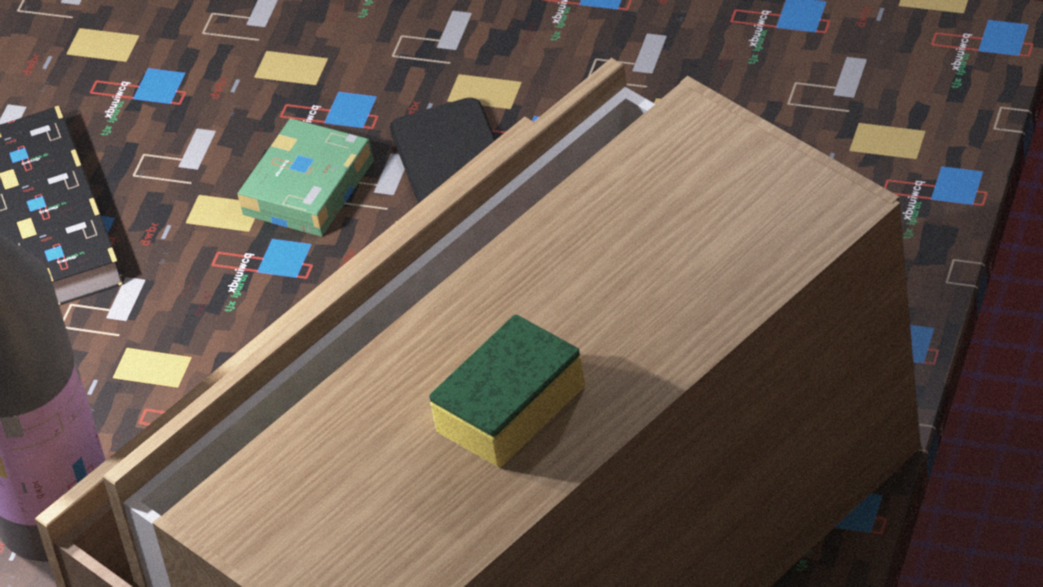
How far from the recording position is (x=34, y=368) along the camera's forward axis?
2919 mm

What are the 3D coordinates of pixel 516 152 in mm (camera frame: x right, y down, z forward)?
(-4, -96, 2937)

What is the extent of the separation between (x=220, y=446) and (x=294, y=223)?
444 mm

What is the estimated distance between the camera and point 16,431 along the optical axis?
2953 millimetres

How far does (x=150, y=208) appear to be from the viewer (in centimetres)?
328.4

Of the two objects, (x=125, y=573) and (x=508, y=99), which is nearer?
(x=125, y=573)

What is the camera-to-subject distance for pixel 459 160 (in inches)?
128.59

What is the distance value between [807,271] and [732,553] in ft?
0.693

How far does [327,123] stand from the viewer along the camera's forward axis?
10.903ft

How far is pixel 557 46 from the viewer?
334.9 cm

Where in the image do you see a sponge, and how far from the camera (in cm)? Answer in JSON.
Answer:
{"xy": [507, 390], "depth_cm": 272.7}

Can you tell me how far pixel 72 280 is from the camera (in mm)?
3215

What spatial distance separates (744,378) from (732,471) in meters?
0.077

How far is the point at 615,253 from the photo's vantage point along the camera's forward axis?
9.339 ft

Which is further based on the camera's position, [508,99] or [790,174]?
[508,99]

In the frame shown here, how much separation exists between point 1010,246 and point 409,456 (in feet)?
5.523

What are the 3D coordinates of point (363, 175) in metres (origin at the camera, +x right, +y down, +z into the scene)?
(-0.120, -0.090, 3.277)

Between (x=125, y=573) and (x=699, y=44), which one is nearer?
(x=125, y=573)
